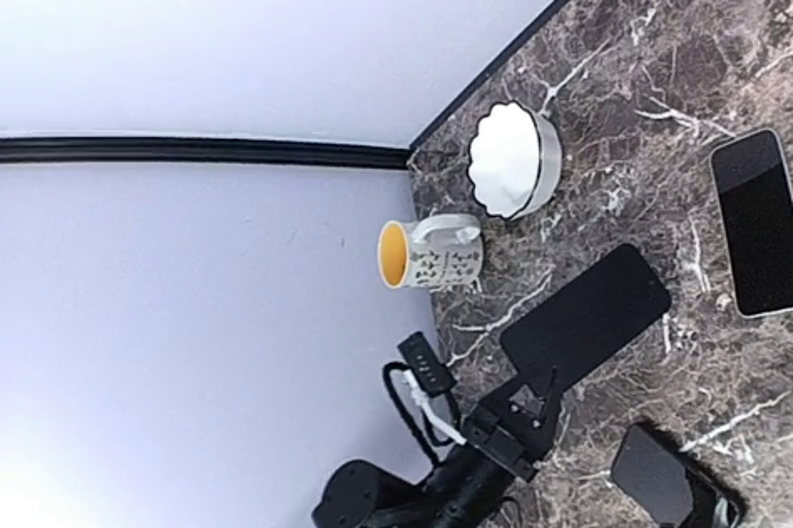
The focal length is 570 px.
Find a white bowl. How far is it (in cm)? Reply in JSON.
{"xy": [514, 149], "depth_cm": 67.4}
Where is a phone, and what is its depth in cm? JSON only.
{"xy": [763, 236], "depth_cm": 39.6}
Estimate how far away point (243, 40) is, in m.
0.637
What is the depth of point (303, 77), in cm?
73.8
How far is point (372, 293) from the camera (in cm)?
91.6
